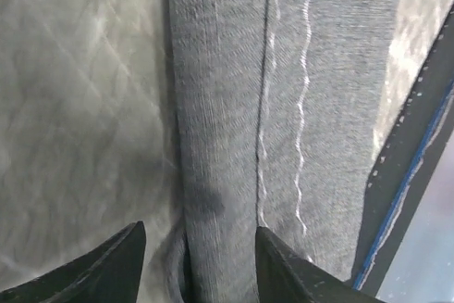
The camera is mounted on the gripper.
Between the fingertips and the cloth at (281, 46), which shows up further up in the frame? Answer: The cloth at (281, 46).
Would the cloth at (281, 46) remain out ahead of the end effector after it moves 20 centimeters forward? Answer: No.
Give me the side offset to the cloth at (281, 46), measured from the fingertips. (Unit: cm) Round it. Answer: 4 centimeters to the right.
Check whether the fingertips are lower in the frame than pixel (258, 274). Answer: No.
